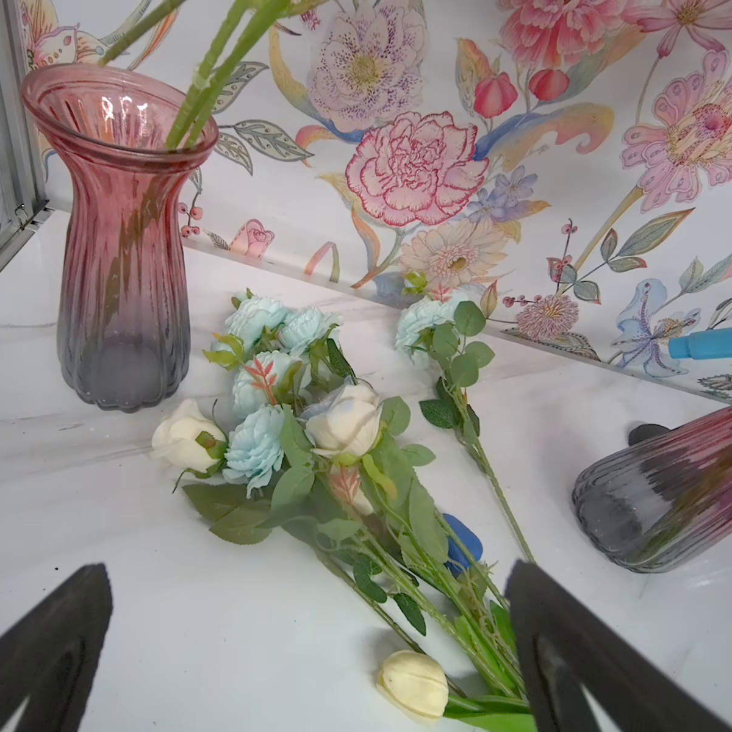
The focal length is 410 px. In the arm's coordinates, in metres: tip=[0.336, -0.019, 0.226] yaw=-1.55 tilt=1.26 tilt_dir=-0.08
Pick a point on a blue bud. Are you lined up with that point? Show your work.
Blue bud: pixel (460, 562)
Where the gripper would land if lowered straight down: (201, 711)
Error right in the image ≈ 0.177 m
Error up in the image ≈ 0.085 m
Image right, in the arm's axes = (cos(yaw), sin(yaw)) = (cos(-1.55), sin(-1.55)) = (0.021, -1.000)
Image up, in the arm's axes = (-sin(yaw), cos(yaw)) = (1.000, 0.021)
Move = error right · image right + error up · image up = 0.177 · (0.021, -1.000) + 0.085 · (1.000, 0.021) = (0.089, -0.175) m
Target = tip + move = (0.336, -0.019) + (0.089, -0.175) = (0.425, -0.194) m
Length of the move = √(0.089² + (-0.175)²) = 0.196 m
Lined up (within 0.02 m)? 0.196 ≥ 0.02, so no
